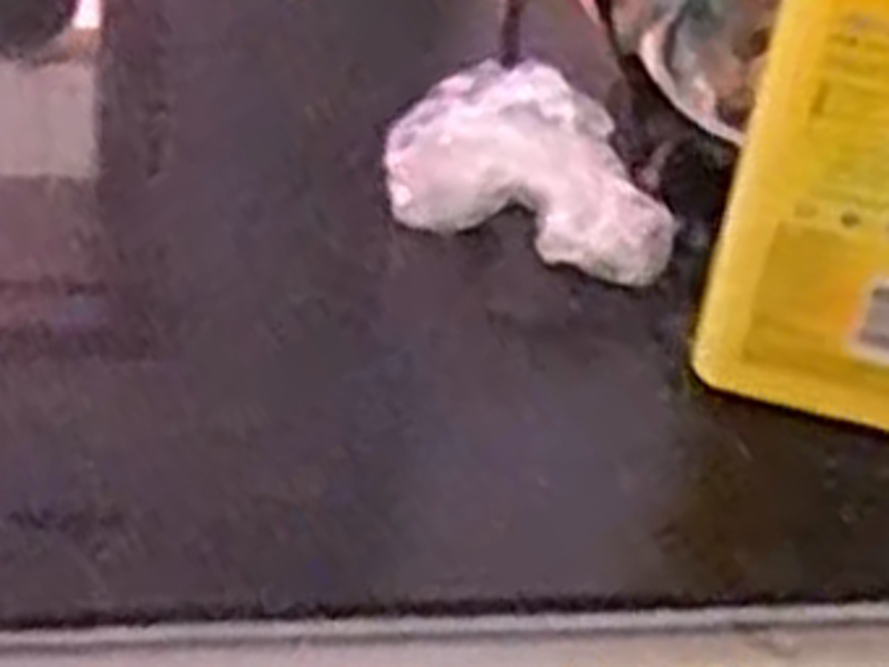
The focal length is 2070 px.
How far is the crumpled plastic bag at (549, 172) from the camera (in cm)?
76.9
